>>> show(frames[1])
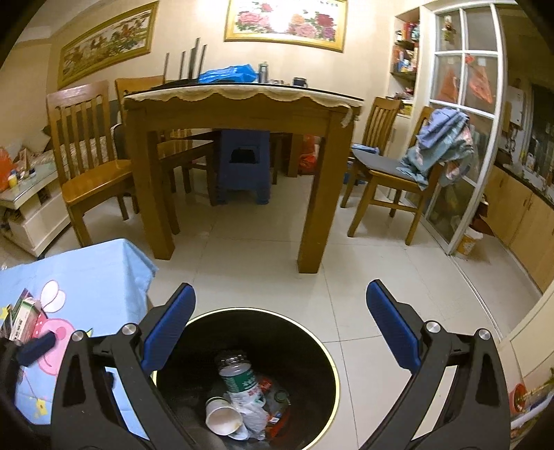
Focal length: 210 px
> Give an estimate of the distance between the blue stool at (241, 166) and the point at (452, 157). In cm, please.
125.3 centimeters
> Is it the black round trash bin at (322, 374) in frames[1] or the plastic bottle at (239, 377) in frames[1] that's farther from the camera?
The plastic bottle
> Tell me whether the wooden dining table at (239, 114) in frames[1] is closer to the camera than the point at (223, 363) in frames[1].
Nope
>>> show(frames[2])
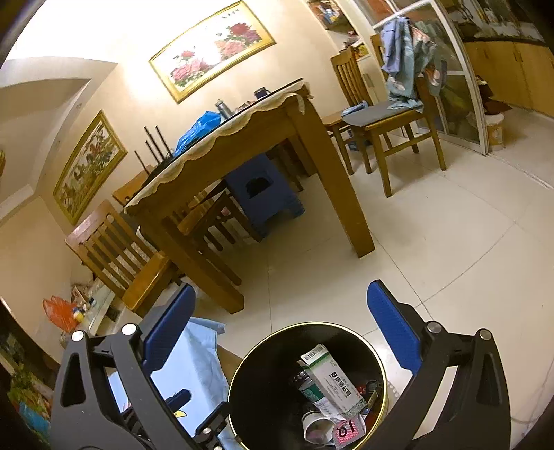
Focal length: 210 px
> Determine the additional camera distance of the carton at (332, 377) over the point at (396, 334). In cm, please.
23.1 centimeters
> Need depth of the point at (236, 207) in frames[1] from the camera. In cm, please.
139.4 centimeters
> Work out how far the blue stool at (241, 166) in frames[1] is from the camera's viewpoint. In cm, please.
129.7 centimeters
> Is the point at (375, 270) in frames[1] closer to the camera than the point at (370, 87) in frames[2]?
Yep
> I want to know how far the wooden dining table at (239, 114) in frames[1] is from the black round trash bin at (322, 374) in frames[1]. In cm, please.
67.0 centimeters
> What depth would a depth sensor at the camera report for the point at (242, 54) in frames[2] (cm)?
158.5 centimeters
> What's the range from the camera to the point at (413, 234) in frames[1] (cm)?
116.2 centimeters
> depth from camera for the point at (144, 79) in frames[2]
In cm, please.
155.2 centimeters
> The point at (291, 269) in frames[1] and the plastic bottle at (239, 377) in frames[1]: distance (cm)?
69.5 centimeters
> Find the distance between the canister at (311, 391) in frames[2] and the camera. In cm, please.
29.8 centimeters
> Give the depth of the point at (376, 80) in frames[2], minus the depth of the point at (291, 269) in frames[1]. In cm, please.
44.8 centimeters
